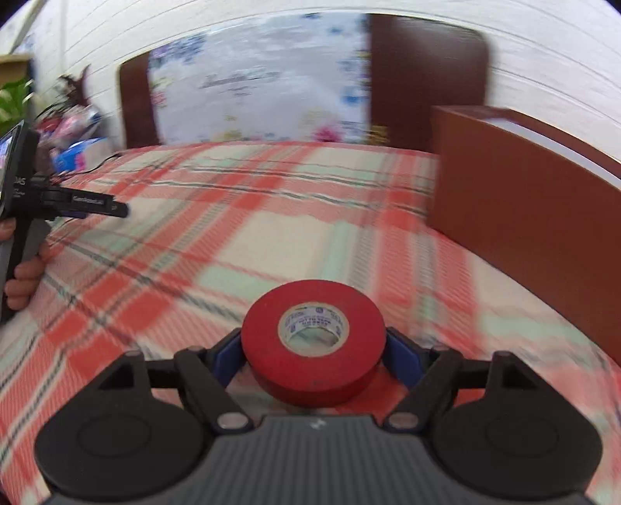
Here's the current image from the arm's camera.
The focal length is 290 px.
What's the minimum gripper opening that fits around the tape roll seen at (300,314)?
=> 56 millimetres.
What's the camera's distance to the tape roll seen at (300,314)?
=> 123 millimetres.
